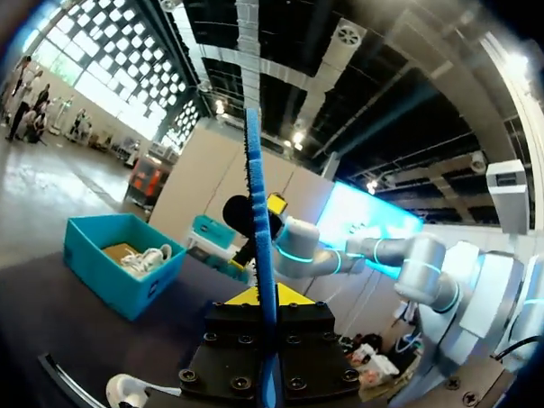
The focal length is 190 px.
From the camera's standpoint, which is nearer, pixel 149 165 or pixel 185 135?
pixel 149 165

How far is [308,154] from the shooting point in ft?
23.31

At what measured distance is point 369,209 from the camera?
171.5 centimetres

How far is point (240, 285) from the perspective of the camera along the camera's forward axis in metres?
0.94

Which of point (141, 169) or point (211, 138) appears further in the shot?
point (141, 169)

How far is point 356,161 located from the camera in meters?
6.14

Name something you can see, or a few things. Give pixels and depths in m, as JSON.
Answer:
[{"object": "insole", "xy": [259, 260], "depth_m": 0.078}]

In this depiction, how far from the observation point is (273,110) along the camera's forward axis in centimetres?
593.5

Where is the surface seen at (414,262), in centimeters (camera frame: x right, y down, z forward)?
(36.1, 14.3, 36.4)

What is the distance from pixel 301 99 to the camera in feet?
15.74

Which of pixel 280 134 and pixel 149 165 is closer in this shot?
pixel 149 165

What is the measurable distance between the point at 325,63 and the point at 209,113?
18.644 feet

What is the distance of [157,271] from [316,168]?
7.20m

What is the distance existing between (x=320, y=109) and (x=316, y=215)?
12.788 ft

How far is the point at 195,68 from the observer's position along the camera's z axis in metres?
4.62

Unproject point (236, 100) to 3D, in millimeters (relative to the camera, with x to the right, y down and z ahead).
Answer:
(-1285, -3802, 6160)

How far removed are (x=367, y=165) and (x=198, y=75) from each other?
21.355 feet

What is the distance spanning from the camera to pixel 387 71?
2.59 meters
